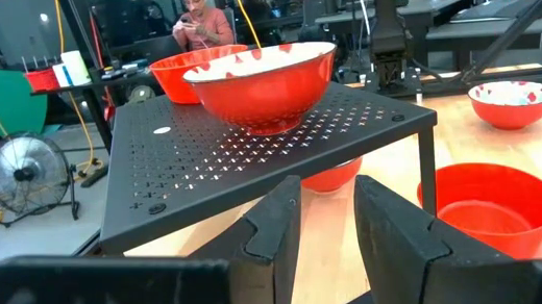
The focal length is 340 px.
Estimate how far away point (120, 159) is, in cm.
26.6
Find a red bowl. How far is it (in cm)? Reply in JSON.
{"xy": [526, 106], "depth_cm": 48.4}
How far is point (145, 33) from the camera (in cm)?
236.7
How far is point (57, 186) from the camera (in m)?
1.734
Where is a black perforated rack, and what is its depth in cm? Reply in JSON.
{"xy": [193, 167], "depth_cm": 23.2}
